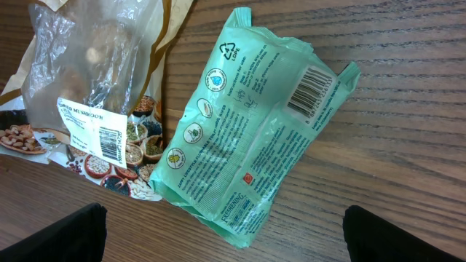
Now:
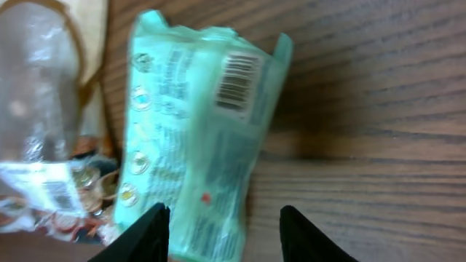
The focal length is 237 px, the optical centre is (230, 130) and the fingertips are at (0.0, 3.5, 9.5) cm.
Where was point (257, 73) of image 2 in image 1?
[328, 90]
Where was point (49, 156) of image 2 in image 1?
[112, 105]
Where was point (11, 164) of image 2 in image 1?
[73, 102]
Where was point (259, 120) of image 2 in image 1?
[318, 127]
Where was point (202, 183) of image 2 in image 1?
[248, 165]
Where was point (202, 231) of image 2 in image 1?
[236, 205]
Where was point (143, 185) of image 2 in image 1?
[192, 153]
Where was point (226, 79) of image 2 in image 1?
[301, 87]
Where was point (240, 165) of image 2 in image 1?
[291, 159]
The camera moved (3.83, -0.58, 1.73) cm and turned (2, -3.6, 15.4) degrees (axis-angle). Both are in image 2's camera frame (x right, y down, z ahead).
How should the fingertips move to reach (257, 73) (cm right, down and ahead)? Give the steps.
In image 1: (328, 90)
Lens distortion: small
With the camera's turn undone = (328, 90) rotated by (-2, 3.6, -15.4) degrees = (331, 70)
Parallax in x = 331 − 257 = 74 px
Pixels from centre = 331 − 230 = 101 px
Depth = (focal length × move right − pixels from centre × move ahead) / parallax = (237 × 3.83 − 101 × 1.73) / 74 = (907.71 − 174.73) / 74 = 732.98 / 74 = 9.9 cm
Right of the camera = (x − centre x) × depth / focal length = (257 − 230) × 9.9 / 237 = 1.1 cm
Down from the camera = (y − centre y) × depth / focal length = (73 − 130) × 9.9 / 237 = -2.4 cm
From the fingertips = (right, down, depth) − fingertips = (1.1, -2.4, 9.9) − (0.0, 3.5, 9.5) = (1.1, -5.9, 0.4) cm
Between the fingers? no
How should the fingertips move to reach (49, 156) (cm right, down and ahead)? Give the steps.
In image 1: (112, 105)
Lens distortion: small
With the camera's turn undone = (112, 105) rotated by (-2, 3.6, -15.4) degrees = (129, 143)
Parallax in x = 129 − 49 = 80 px
Pixels from centre = 129 − 230 = -101 px
Depth = (focal length × move right − pixels from centre × move ahead) / parallax = (237 × 3.83 − (-101) × 1.73) / 80 = (907.71 − (-174.73)) / 80 = 1082.44 / 80 = 13.5 cm
Right of the camera ≈ -10.5 cm
Down from the camera ≈ 1.5 cm
From the fingertips = (right, down, depth) − fingertips = (-10.5, 1.5, 13.5) − (0.0, 3.5, 9.5) = (-10.5, -2.0, 4.0) cm
Between the fingers? no
